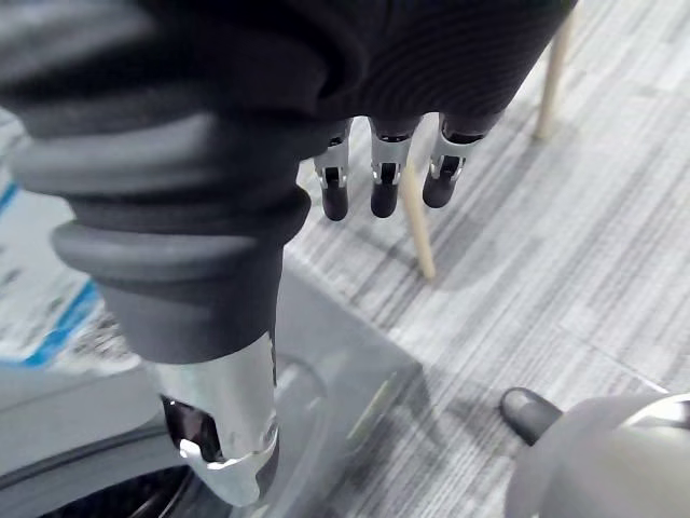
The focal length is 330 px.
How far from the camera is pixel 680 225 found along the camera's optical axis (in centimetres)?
50.9

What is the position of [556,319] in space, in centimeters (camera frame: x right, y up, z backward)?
(36.1, -7.9, -53.0)

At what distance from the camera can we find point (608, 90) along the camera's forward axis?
61.7 cm

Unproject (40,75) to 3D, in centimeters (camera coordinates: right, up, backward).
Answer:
(-3.3, 2.2, -3.6)

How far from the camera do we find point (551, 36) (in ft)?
0.207

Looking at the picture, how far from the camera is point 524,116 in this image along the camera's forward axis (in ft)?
2.179

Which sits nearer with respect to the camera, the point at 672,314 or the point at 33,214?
the point at 33,214

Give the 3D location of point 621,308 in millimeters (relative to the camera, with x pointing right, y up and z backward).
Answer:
(445, -57, -504)

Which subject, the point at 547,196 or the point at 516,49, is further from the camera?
the point at 547,196

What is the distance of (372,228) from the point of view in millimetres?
709

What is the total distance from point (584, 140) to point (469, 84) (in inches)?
28.27

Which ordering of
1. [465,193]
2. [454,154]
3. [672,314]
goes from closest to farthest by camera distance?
[454,154] → [672,314] → [465,193]

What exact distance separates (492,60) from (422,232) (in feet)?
1.404

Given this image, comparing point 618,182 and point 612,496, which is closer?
point 612,496

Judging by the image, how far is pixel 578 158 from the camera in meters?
0.597

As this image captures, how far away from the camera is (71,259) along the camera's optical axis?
4.6 cm

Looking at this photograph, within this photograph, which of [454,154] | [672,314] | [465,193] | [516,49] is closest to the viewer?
[516,49]

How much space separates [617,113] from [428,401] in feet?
2.075

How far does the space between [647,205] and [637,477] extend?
1.857 ft

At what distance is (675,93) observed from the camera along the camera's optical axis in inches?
22.49

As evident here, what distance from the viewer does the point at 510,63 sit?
0.211ft

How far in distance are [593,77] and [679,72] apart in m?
0.142

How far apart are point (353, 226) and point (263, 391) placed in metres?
0.679
